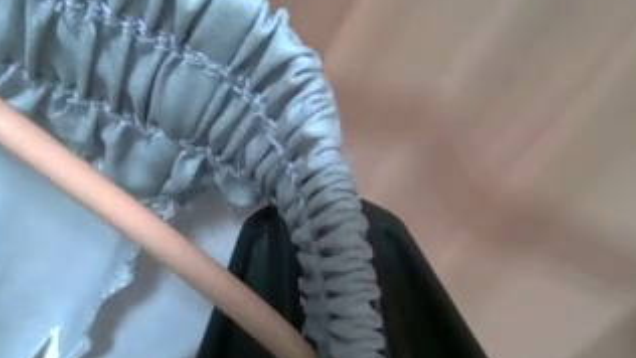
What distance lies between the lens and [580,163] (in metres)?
0.604

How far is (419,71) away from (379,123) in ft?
0.199

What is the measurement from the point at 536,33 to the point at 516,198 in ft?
0.521

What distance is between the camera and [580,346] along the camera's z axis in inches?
28.89

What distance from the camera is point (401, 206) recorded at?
2.154 feet

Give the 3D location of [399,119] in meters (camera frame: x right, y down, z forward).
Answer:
(0.073, -0.052, 0.609)

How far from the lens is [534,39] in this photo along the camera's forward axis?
55.3 centimetres

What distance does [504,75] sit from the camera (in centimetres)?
57.3

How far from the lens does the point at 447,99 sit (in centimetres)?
59.2

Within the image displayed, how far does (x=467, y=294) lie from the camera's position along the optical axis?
70.6 cm

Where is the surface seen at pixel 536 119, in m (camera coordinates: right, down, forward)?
(0.188, -0.050, 0.588)

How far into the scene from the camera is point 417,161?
630 millimetres

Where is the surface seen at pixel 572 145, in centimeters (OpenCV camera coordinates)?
(22.3, -2.8, 59.6)

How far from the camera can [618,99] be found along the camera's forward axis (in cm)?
56.6

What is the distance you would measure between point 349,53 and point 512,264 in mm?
278
